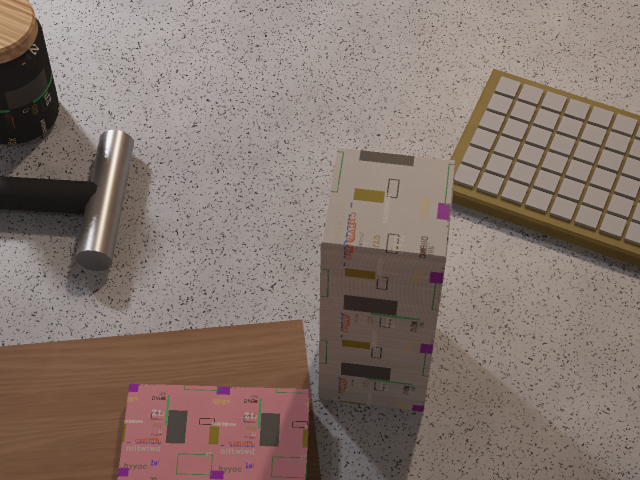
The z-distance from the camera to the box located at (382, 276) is 0.82 m.
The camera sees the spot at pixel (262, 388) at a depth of 0.94 m.
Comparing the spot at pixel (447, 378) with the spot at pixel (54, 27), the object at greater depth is the spot at pixel (54, 27).
